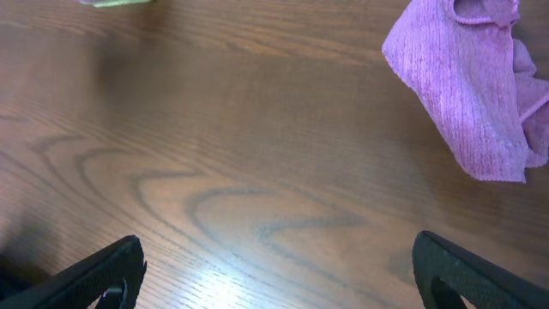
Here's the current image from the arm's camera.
What's the straight-line gap from fingertip to the purple cloth seen at [456, 57]? Answer in metres. Roughly is fine. Answer in JSON.

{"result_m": 0.26}

